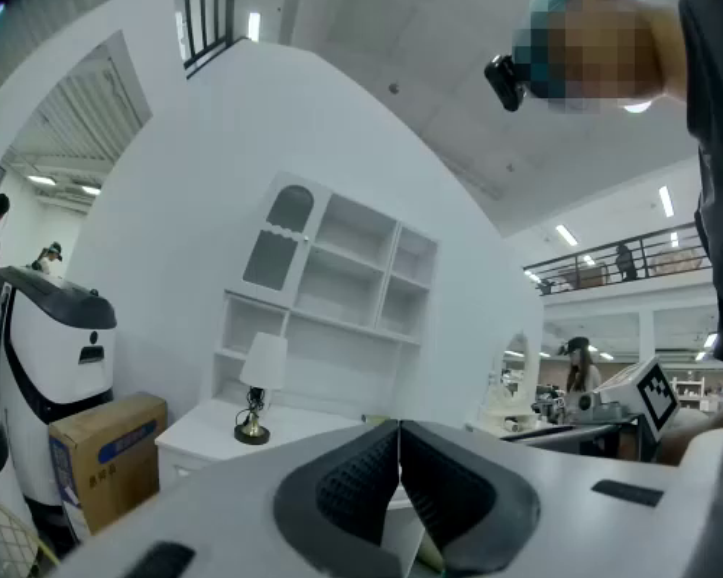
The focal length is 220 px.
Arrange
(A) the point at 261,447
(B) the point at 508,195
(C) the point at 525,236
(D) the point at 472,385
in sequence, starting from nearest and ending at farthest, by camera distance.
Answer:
(A) the point at 261,447 < (D) the point at 472,385 < (B) the point at 508,195 < (C) the point at 525,236

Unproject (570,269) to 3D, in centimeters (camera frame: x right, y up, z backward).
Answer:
(413.0, 52.4, -321.4)

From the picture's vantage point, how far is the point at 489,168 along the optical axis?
418.6 cm

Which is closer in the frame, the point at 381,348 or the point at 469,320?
the point at 381,348

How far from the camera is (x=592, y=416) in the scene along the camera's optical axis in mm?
127

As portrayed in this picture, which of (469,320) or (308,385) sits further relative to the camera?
(469,320)

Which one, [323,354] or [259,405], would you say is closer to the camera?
[259,405]

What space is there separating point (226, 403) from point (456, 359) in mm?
1422

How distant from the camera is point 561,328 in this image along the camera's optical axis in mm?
3657

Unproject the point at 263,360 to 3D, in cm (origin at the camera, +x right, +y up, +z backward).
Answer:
(-32.7, -22.8, -68.2)

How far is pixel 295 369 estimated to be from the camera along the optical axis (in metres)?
1.137

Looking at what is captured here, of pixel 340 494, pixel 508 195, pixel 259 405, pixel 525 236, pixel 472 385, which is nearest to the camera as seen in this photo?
pixel 340 494

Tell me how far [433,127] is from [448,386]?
4764 mm

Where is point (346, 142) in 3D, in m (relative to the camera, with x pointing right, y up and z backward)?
(-0.137, 1.073, -1.481)

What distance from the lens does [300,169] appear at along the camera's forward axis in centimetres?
133.5

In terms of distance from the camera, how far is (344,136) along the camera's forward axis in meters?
1.493

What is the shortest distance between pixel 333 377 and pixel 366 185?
1.254m

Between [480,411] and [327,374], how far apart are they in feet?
4.151

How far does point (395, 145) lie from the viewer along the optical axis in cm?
163.4

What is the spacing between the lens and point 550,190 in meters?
3.648

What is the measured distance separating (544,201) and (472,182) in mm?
1733

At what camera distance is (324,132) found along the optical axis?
1.449 m

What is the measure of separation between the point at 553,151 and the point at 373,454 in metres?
5.742
